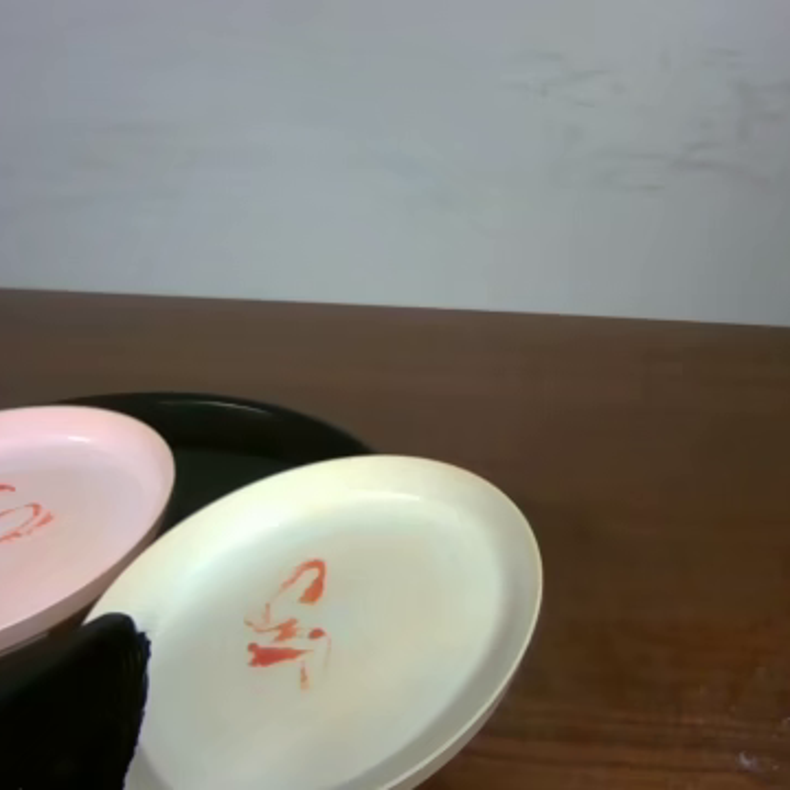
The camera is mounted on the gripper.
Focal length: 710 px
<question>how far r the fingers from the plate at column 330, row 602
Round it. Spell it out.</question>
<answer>Twenty-two centimetres.</answer>
